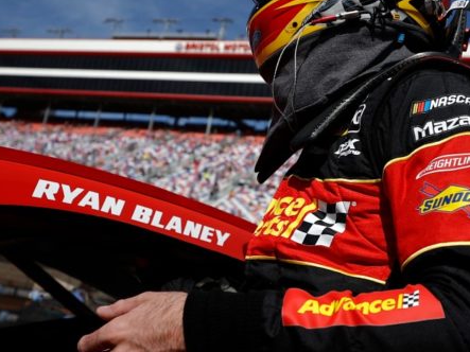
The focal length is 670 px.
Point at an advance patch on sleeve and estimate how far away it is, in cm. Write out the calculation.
Position in the image: (360, 308)
Edges: (281, 311), (442, 305)
Size in the image = sqrt((442 - 281)^2 + (311 - 305)^2) = 161 px
Real size ≈ 24.2 cm
Distance from the camera = focal length * real size / size in the image = 670 * 24.2 / 161 = 100.7 cm
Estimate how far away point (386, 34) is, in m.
1.477
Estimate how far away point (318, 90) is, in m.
1.429
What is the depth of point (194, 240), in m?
1.602
